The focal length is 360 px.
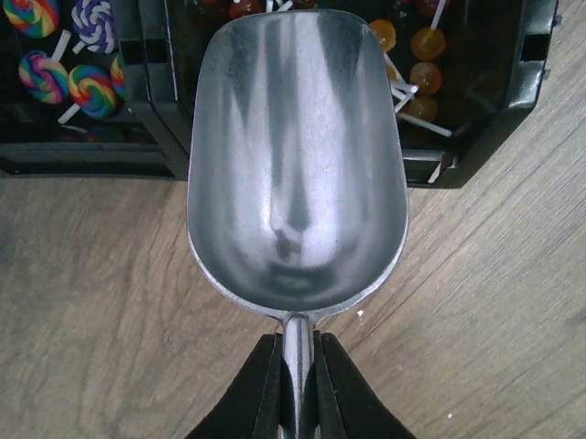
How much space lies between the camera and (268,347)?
0.081m

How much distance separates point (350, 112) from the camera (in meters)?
0.112

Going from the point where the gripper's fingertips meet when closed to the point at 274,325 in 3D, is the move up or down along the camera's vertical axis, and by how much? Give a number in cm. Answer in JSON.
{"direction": "down", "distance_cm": 3.5}

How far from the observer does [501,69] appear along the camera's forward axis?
0.109 metres

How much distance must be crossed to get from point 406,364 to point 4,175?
26.5cm

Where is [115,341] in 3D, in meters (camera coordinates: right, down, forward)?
(-0.136, 0.089, 0.267)

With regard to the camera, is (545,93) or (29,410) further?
(29,410)

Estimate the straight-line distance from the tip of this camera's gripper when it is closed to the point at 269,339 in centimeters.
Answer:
1.3

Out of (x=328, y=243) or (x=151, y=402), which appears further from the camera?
(x=151, y=402)

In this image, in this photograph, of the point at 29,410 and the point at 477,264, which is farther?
the point at 29,410

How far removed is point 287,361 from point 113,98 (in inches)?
7.01

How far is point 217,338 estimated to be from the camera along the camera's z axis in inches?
10.03

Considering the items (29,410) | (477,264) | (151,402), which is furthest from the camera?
(29,410)

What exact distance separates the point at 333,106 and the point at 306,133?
0.013m

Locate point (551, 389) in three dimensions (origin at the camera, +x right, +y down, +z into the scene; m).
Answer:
(0.172, 0.112, 0.239)

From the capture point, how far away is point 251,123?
0.114m

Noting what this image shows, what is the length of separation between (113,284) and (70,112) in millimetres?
116

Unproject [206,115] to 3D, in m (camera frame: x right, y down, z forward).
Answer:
(-0.028, -0.033, 0.110)

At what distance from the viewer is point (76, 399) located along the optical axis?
29.6cm

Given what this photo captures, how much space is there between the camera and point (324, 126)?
0.369 feet

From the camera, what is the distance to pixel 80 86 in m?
0.189

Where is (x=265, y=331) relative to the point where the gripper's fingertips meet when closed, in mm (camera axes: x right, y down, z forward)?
(-22, 40, 152)

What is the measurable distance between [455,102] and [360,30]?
0.054 meters

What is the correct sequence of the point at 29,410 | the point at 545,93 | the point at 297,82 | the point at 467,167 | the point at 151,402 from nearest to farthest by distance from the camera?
the point at 297,82 → the point at 467,167 → the point at 545,93 → the point at 151,402 → the point at 29,410

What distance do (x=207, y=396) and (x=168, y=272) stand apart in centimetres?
11.1

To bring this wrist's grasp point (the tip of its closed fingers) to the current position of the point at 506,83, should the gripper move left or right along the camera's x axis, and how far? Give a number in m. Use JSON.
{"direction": "right", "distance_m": 0.062}

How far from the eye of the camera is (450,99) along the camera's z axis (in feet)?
0.501
